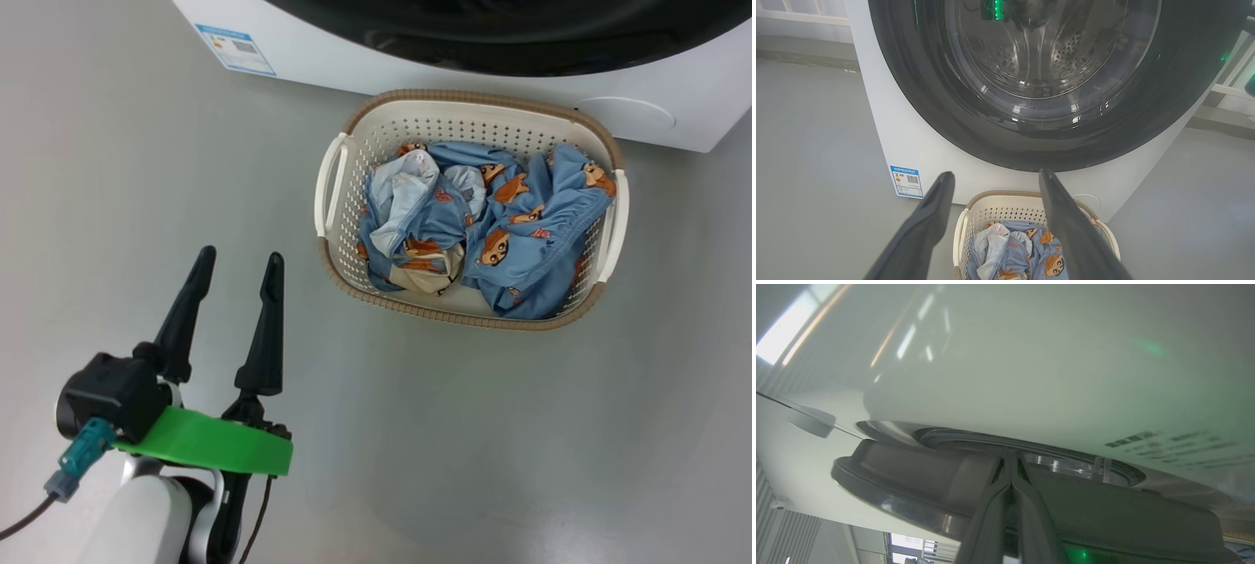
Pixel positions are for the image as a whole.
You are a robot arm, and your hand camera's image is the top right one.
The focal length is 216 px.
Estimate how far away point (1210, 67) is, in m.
0.263
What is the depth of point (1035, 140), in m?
0.386
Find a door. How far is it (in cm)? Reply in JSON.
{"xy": [920, 94], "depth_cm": 34.0}
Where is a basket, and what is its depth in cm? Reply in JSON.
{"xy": [1003, 194], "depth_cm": 47.5}
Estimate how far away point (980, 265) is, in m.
0.422
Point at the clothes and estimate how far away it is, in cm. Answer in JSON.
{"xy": [1025, 264], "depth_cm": 42.8}
